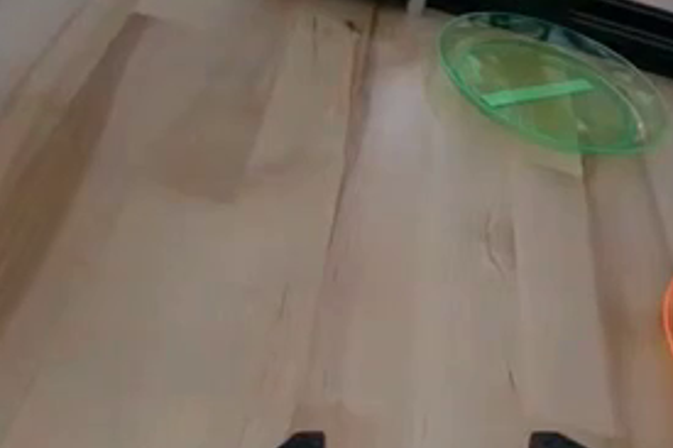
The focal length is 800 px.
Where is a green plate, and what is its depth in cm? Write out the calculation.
Pixel: (551, 82)
Opposite edges: (438, 40), (661, 129)
Apparent span = √((661 - 438)² + (129 - 40)²) = 240 px
Physical span ≈ 15.9 cm
Depth = focal length × physical span / apparent span = 800 × 15.9 / 240 = 53.0 cm
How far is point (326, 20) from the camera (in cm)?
51.2
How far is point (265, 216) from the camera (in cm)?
36.8
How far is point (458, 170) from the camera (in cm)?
43.5
